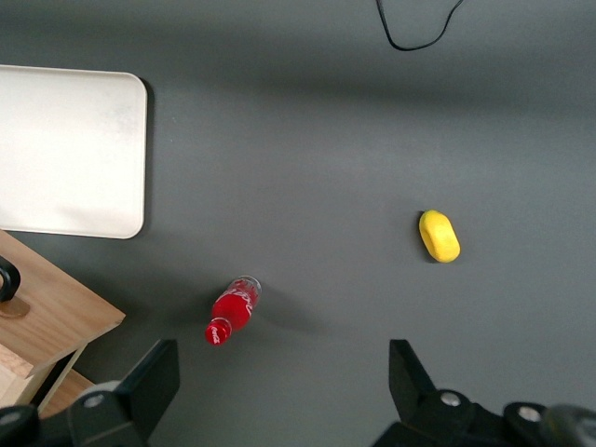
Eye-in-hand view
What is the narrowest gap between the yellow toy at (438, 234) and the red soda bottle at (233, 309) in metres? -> 0.269 metres.
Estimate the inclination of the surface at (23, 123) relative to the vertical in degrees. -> 90°.
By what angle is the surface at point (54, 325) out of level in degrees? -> 87°.
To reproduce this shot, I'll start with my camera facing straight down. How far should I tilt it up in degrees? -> 6°.
